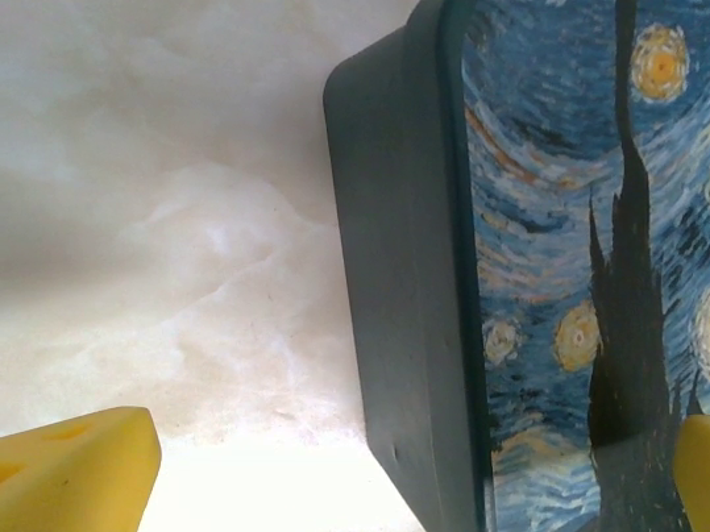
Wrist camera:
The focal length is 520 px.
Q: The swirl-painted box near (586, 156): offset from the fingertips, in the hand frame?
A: right: 2.7 centimetres, up: 4.9 centimetres, forward: 1.1 centimetres
